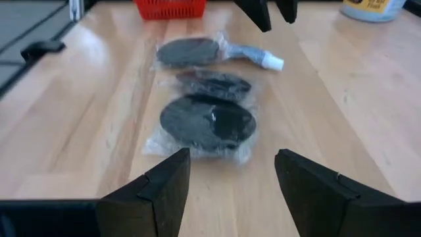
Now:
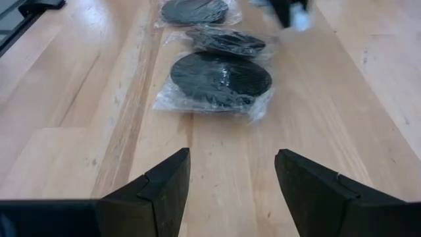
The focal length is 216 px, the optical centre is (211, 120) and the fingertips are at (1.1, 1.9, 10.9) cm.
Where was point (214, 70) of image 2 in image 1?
[202, 114]
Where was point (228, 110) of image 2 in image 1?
[214, 155]
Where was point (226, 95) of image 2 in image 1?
[213, 139]
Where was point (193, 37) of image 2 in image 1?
[183, 81]
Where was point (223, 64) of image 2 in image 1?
[211, 108]
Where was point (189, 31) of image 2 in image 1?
[179, 76]
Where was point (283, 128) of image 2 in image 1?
[268, 169]
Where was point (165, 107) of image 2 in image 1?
[153, 152]
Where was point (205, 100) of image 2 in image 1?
[192, 144]
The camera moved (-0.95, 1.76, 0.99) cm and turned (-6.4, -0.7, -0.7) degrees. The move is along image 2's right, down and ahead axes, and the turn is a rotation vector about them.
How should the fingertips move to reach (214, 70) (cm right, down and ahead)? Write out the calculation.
In image 1: (202, 114)
Lens distortion: small
Corrected for the turn = (202, 114) rotated by (6.4, 0.7, 0.7) degrees = (205, 90)
Disparity in y = 90 - 70 = 20 px
Pixels from centre = 90 - 120 = -30 px
Depth = (focal length × move down - pixels from centre × move ahead) / disparity = (216 × 1.76 - (-30) × 0.99) / 20 = (380.16 - (-29.7)) / 20 = 409.86 / 20 = 20.5 cm
Right of the camera = (x - centre x) × depth / focal length = (214 - 211) × 20.5 / 216 = 0.3 cm
Down from the camera = (y - centre y) × depth / focal length = (70 - 120) × 20.5 / 216 = -4.7 cm
From the fingertips = (right, down, depth) - fingertips = (0.3, -4.7, 20.5) - (1.1, 1.9, 10.9) = (-0.8, -6.6, 9.6) cm
Between the fingers? no
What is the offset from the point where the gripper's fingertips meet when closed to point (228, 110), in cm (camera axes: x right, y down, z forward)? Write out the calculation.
In image 1: (214, 155)
Lens distortion: small
Corrected for the turn = (214, 155) rotated by (6.4, 0.7, 0.7) degrees = (216, 131)
Disparity in y = 131 - 110 = 21 px
Pixels from centre = 131 - 120 = 11 px
Depth = (focal length × move down - pixels from centre × move ahead) / disparity = (216 × 1.76 - 11 × 0.99) / 21 = (380.16 - 10.89) / 21 = 369.27 / 21 = 17.6 cm
Right of the camera = (x - centre x) × depth / focal length = (228 - 211) × 17.6 / 216 = 1.4 cm
Down from the camera = (y - centre y) × depth / focal length = (110 - 120) × 17.6 / 216 = -0.8 cm
From the fingertips = (right, down, depth) - fingertips = (1.4, -0.8, 17.6) - (1.1, 1.9, 10.9) = (0.3, -2.7, 6.7) cm
Between the fingers? no
